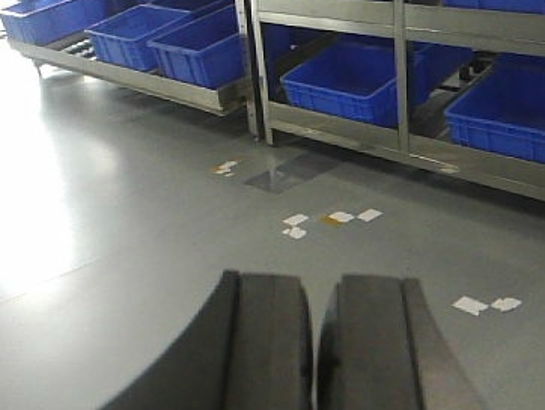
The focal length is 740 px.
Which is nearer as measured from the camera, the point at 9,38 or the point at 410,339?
the point at 410,339

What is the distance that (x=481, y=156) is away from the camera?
6.435 feet

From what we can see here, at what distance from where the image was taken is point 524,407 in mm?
1371

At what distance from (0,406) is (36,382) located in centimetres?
8.2

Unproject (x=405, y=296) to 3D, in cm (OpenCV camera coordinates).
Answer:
(1.9, 1.3, 10.5)

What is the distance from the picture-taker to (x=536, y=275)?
5.696 ft

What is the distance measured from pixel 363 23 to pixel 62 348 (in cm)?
116.8

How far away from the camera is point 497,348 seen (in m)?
1.522

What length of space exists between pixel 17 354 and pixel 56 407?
22.0cm

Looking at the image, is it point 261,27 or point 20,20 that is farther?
point 20,20

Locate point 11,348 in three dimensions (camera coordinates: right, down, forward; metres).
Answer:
(-0.570, 0.313, 1.687)

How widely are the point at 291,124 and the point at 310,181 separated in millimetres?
257

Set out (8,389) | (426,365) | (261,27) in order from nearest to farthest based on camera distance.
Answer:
(426,365)
(8,389)
(261,27)

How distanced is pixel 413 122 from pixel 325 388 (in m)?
2.104

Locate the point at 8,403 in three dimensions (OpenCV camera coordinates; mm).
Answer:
(-518, 388, 1522)

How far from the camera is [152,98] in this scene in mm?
3224

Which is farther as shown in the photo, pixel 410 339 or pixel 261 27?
pixel 261 27

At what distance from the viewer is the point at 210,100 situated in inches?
101.71

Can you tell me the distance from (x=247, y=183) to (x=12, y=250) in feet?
2.316

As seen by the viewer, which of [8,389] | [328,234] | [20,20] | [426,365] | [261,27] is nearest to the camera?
[426,365]

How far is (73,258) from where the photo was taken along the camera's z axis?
2.019m

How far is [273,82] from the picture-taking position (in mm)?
2538

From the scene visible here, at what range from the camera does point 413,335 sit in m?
0.096
